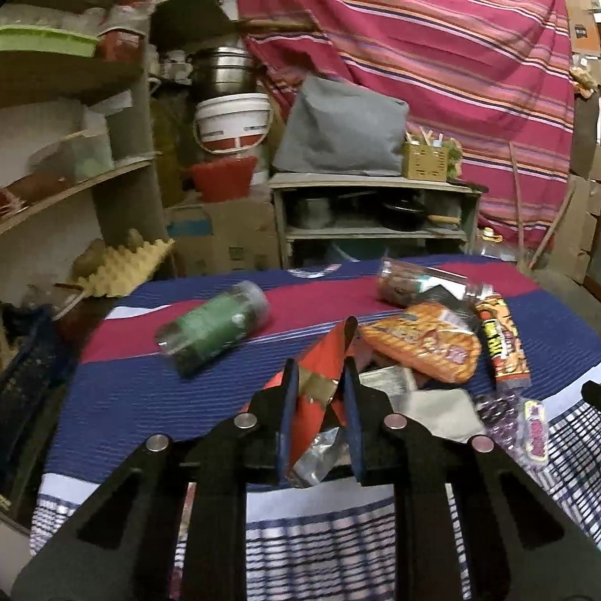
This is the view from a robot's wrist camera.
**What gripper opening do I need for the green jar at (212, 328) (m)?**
0.058 meters

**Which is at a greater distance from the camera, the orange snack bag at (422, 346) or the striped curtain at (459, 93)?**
the striped curtain

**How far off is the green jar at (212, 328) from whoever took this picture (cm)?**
28.3 centimeters

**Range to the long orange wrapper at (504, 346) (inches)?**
9.5 inches

